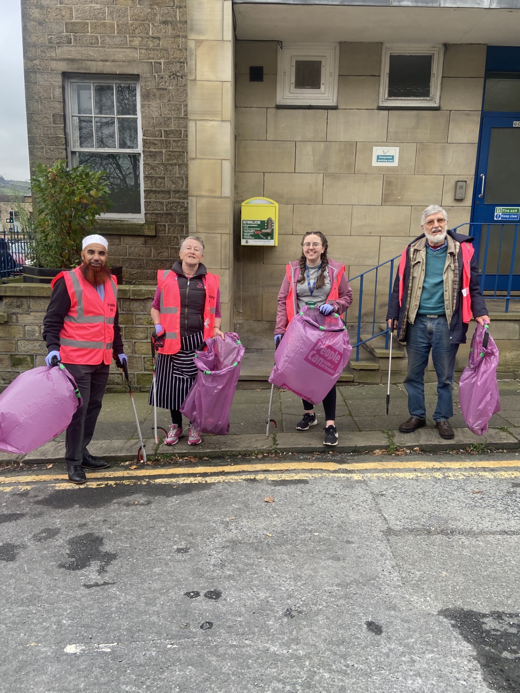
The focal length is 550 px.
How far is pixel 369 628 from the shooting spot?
2461 mm

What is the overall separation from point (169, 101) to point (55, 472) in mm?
4919

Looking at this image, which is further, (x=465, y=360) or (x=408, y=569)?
(x=465, y=360)

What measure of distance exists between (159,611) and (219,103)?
5.89 metres

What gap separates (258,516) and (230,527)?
215 mm

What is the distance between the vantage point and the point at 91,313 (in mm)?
4036

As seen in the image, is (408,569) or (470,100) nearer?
(408,569)

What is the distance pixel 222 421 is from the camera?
14.4 feet

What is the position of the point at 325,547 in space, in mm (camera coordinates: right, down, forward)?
(375, 1146, 3128)

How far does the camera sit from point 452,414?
490 cm

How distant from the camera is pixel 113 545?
10.4ft

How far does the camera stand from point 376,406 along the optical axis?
5.64 m

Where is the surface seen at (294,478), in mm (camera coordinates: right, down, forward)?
(254, 983, 4074)

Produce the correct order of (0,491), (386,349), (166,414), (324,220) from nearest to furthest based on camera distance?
(0,491) < (166,414) < (386,349) < (324,220)

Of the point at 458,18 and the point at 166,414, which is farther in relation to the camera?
the point at 458,18

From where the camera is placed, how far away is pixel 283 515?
3.50 meters

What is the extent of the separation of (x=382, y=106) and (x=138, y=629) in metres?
7.23

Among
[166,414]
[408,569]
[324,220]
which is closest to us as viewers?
[408,569]

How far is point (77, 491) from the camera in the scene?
3915 millimetres

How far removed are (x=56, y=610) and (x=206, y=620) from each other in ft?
2.40

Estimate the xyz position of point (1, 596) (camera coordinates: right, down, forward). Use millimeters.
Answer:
(-1291, 1248, 2717)

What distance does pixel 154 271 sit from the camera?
7434 mm

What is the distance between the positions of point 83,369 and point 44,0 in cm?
543
